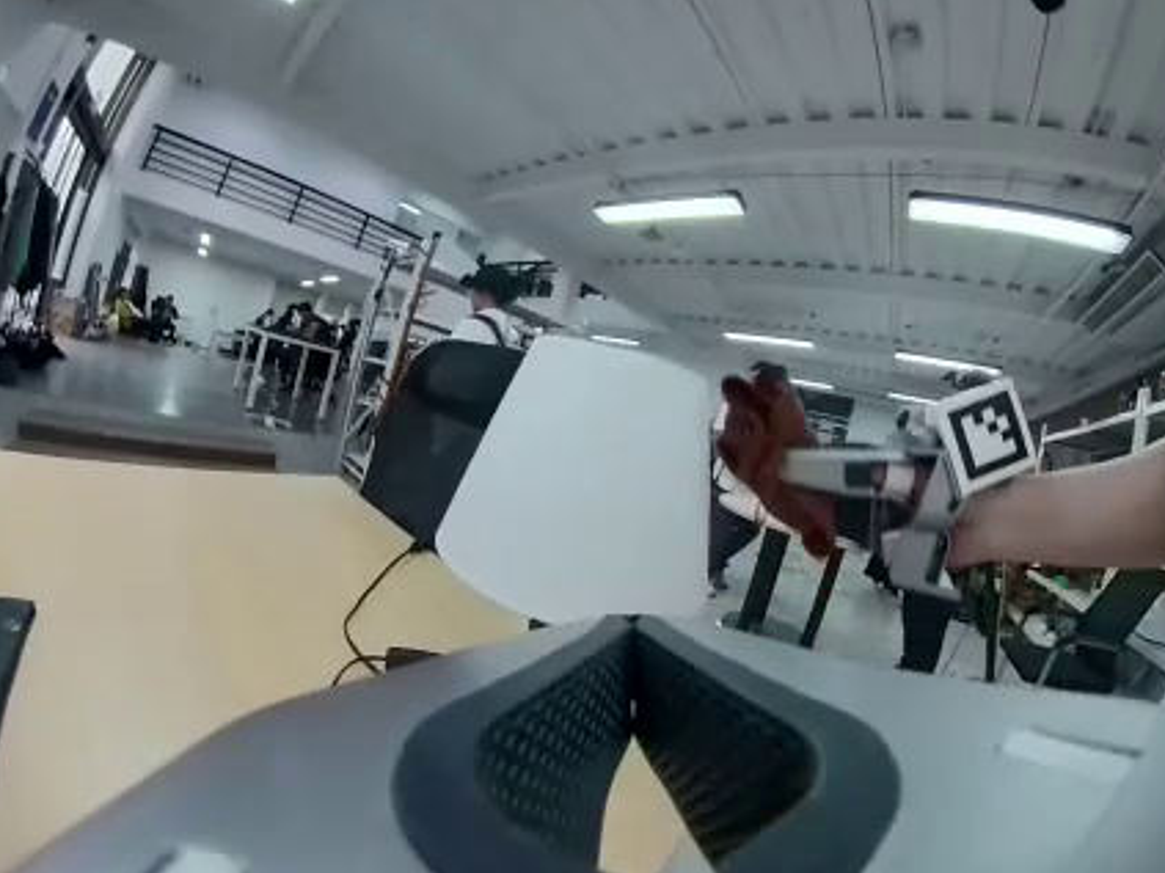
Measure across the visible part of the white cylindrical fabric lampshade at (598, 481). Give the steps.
Physical span ≈ 16.7 cm
Opposite edges: (467, 475), (706, 486)
Span in the image = √((706 - 467)² + (486 - 475)²) = 239 px
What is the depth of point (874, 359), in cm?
444.2
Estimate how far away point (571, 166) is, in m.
2.92
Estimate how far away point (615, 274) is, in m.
4.62
